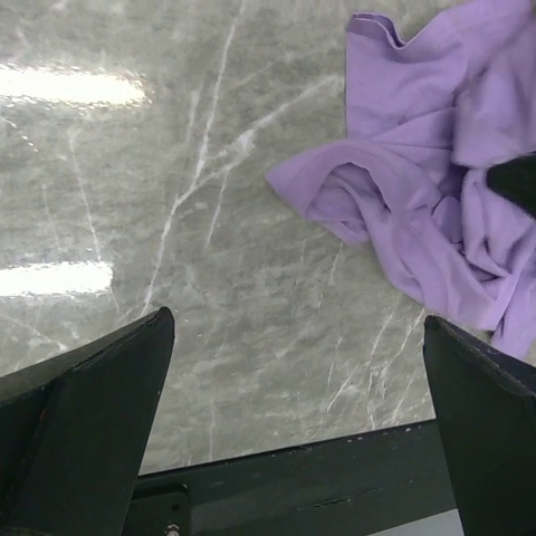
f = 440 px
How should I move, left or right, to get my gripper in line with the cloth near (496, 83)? Right, that's it.
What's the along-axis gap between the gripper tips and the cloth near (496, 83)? The cloth near (496, 83) is 25 centimetres ahead.
